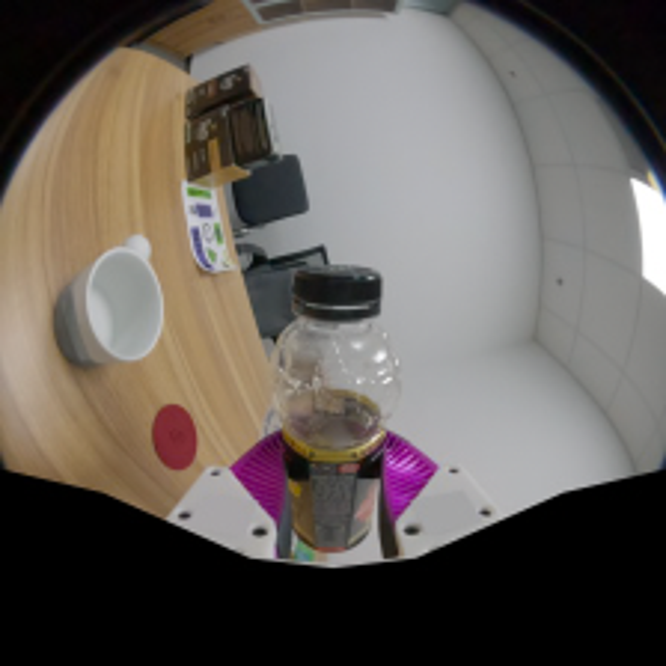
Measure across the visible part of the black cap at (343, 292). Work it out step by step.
Physical size: about 3.2 cm
Edges: (295, 292), (379, 292)
Size in the image = 379 - 295 = 84 px
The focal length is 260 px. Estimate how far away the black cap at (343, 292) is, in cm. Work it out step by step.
Depth = focal length * physical size / size in the image = 260 * 3.2 / 84 = 9.9 cm
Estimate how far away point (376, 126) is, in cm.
123.4
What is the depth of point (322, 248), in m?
1.320
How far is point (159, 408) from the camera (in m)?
0.258
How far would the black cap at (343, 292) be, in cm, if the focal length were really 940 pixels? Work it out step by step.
Depth = focal length * physical size / size in the image = 940 * 3.2 / 84 = 35.8 cm
